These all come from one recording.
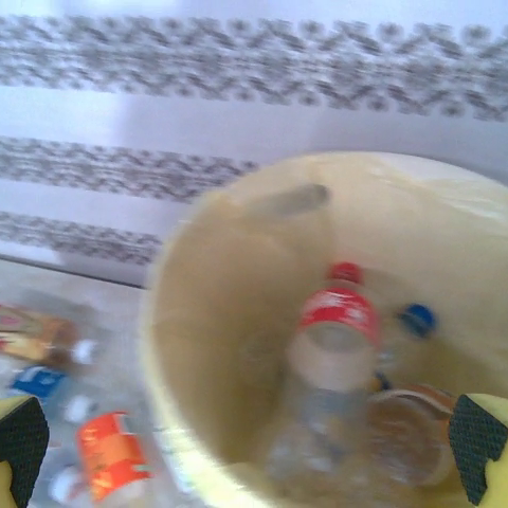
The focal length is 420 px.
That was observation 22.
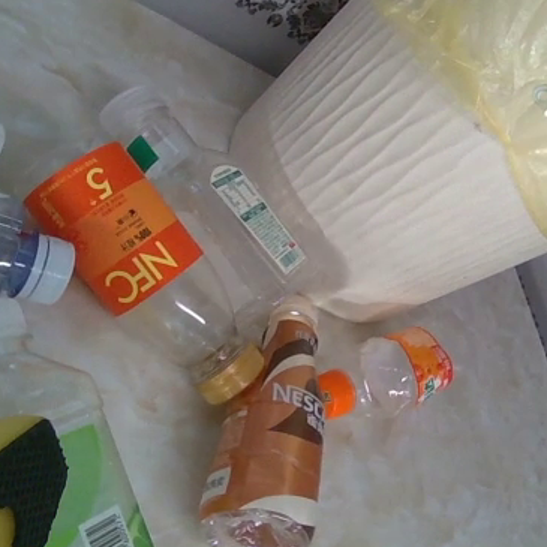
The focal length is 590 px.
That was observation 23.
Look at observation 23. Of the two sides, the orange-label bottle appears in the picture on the left.
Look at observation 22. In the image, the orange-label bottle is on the left.
